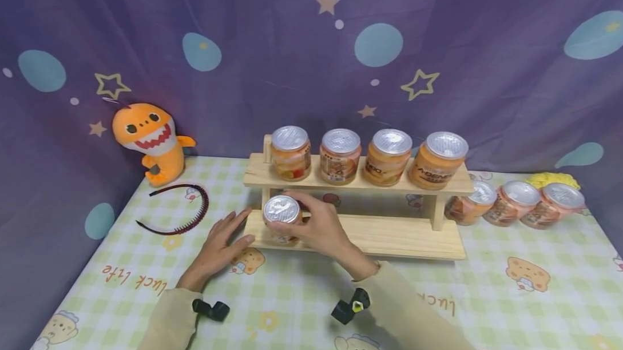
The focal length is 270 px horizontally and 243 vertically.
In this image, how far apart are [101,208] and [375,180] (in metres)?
0.560

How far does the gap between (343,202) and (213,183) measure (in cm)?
31.3

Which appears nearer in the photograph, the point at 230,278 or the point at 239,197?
the point at 230,278

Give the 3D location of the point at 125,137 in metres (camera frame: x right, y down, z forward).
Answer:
(-0.388, -0.087, 0.548)

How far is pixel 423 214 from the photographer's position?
57.7cm

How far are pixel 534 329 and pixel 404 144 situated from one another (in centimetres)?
38.8

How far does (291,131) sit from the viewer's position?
428 millimetres

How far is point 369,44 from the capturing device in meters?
0.430

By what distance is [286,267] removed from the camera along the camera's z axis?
516 mm

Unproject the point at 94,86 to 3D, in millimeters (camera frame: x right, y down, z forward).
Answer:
(-431, -194, 516)

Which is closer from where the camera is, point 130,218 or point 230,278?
point 230,278

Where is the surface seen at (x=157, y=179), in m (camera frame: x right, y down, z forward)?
(-0.362, 0.011, 0.624)

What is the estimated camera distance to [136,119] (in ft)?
1.784

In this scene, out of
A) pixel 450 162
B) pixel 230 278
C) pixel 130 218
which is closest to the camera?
pixel 450 162

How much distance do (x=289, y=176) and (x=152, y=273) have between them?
0.338 meters

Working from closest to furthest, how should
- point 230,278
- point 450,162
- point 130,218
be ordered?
point 450,162 → point 230,278 → point 130,218

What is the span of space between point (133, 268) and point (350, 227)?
42.7 cm

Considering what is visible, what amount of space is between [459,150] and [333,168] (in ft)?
0.605

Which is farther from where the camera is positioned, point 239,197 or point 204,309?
point 239,197

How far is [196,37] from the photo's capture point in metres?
0.433

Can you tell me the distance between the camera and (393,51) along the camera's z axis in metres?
0.435

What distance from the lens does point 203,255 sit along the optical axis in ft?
1.572

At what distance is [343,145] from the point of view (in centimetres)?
41.5
